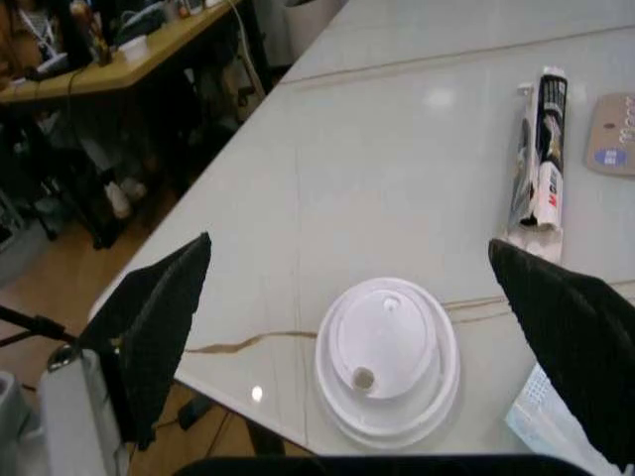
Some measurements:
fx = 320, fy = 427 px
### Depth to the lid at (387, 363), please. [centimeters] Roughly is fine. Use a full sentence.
The lid at (387, 363) appears at a camera distance of 19 cm.

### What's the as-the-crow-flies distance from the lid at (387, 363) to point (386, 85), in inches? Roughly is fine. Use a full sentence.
As the crow flies, the lid at (387, 363) to point (386, 85) is 14 in.

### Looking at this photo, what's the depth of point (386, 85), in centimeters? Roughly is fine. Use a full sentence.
From the lens, point (386, 85) is about 46 cm away.

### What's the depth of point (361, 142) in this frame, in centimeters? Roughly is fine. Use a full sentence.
Point (361, 142) appears at a camera distance of 39 cm.

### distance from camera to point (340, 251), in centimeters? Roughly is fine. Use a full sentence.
From the viewpoint of this photo, point (340, 251) is 29 cm away.

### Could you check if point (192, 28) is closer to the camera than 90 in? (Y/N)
Y

